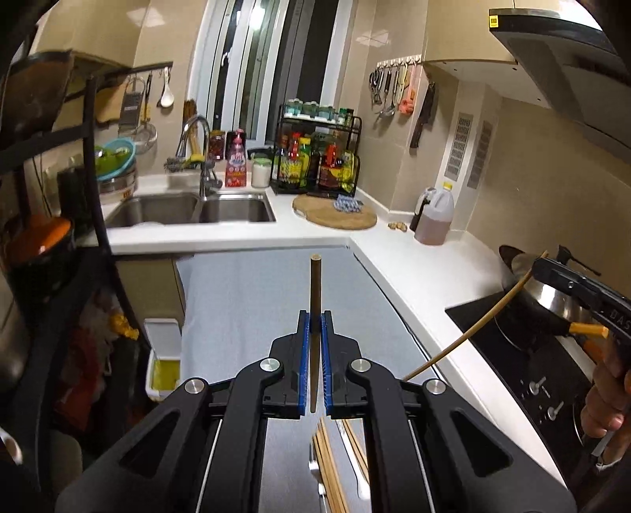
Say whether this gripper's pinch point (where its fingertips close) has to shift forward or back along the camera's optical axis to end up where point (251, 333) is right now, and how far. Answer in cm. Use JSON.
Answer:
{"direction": "forward", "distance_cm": 34.8}

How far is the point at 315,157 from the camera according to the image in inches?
43.88

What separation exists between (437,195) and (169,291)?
3.352 feet

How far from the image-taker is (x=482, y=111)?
25.74 inches

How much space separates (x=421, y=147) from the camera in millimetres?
829

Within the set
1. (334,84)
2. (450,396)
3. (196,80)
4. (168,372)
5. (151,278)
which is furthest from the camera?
(334,84)

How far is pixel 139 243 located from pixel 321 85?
3.783ft

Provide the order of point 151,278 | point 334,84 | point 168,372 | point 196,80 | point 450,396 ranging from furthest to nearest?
point 334,84, point 196,80, point 168,372, point 151,278, point 450,396

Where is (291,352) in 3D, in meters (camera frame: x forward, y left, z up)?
(0.087, 0.009, -0.037)

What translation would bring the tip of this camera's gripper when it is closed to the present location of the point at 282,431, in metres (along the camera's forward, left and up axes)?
(0.182, 0.053, -0.245)

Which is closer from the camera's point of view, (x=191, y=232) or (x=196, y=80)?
(x=191, y=232)

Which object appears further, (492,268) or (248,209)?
(248,209)

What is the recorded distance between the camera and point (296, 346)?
9.1cm

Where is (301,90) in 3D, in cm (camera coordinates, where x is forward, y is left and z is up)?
(106.9, 7.5, 88.3)

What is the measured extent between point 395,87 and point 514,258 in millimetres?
801

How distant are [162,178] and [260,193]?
1.728 feet

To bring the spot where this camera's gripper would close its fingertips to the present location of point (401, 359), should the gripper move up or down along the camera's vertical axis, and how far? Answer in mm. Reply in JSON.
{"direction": "down", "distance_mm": 188}

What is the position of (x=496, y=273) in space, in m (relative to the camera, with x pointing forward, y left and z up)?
(0.768, -0.717, -0.066)

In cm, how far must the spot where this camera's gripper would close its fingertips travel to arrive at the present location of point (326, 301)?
47.0

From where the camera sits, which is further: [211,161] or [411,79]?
[211,161]

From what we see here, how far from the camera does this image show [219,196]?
1.023 metres

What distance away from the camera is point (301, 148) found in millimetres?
1049

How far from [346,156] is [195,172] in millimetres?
755

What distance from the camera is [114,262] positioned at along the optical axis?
0.583 m

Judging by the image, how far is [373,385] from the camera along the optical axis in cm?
6.7

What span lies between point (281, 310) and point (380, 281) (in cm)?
28.7

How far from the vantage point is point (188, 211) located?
3.241 ft
